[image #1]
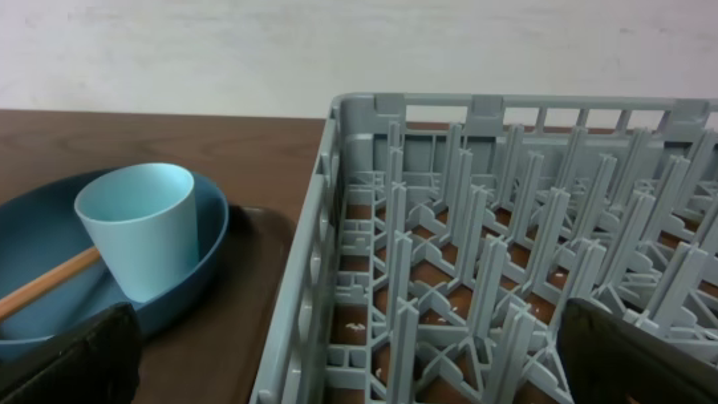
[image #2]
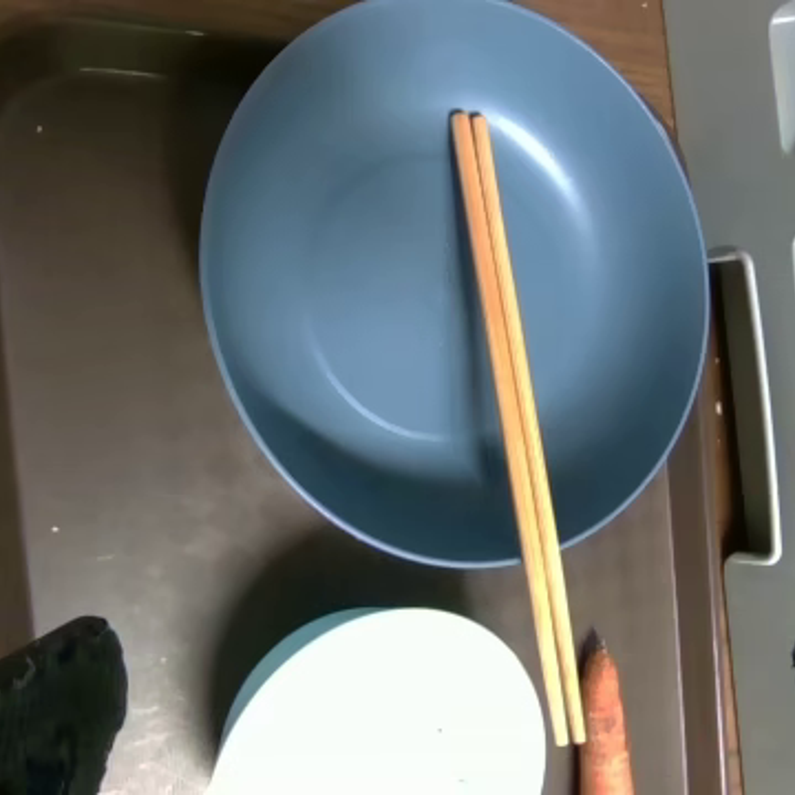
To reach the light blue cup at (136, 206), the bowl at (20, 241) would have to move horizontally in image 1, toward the right.
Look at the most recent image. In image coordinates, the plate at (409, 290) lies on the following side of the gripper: left.
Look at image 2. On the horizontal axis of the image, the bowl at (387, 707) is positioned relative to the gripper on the left.
